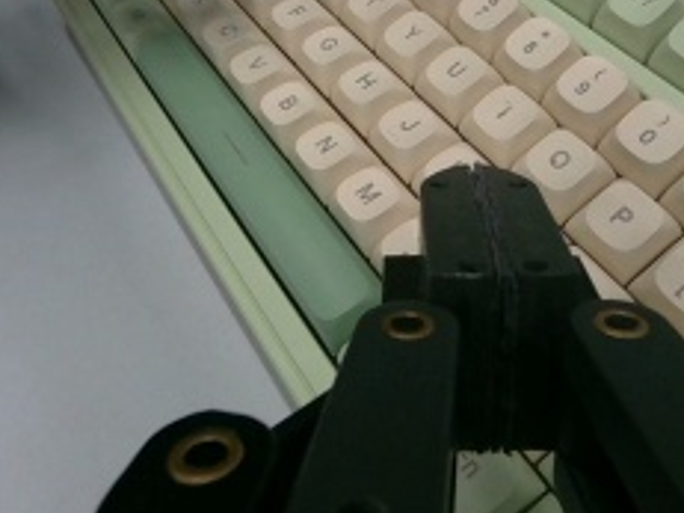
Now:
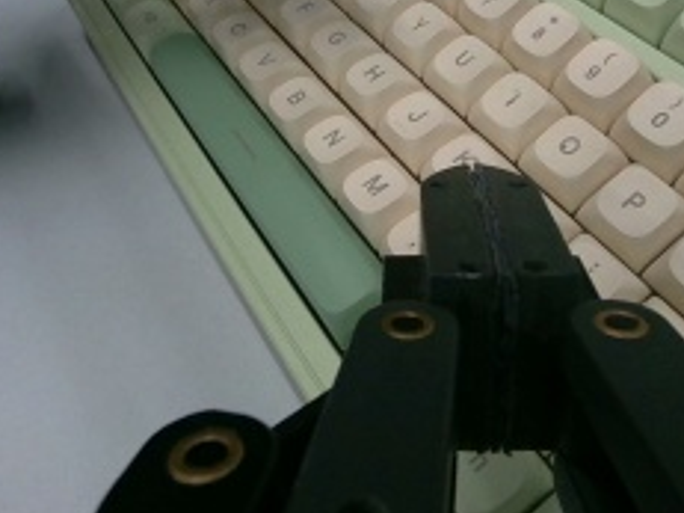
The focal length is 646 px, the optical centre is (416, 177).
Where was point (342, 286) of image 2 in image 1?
[335, 294]
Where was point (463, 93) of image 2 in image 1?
[455, 103]
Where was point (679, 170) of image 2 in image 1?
[665, 186]
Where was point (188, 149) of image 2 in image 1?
[176, 151]
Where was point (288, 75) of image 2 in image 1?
[280, 80]
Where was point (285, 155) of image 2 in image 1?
[277, 160]
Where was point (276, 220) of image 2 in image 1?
[268, 226]
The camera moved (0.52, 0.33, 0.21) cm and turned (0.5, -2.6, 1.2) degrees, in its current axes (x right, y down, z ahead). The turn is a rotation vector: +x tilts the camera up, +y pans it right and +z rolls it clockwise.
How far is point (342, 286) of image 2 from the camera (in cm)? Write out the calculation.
In image 1: (335, 294)
Lens distortion: small
Corrected for the turn = (335, 294) rotated by (-0.5, 2.6, -1.2) degrees = (367, 301)
Shift in x = 367 − 342 = 25 px
Pixels from centre = 367 − 416 = -49 px
Depth = (focal length × move right − pixels from centre × move ahead) / shift = (646 × 0.52 − (-49) × 0.21) / 25 = (335.92 − (-10.29)) / 25 = 346.21 / 25 = 13.8 cm
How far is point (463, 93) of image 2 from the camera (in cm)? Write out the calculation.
In image 1: (455, 103)
Lens distortion: small
Corrected for the turn = (455, 103) rotated by (-0.5, 2.6, -1.2) degrees = (483, 107)
Shift in x = 483 − 463 = 20 px
Pixels from centre = 483 − 416 = 67 px
Depth = (focal length × move right − pixels from centre × move ahead) / shift = (646 × 0.52 − 67 × 0.21) / 20 = (335.92 − 14.07) / 20 = 321.85 / 20 = 16.1 cm
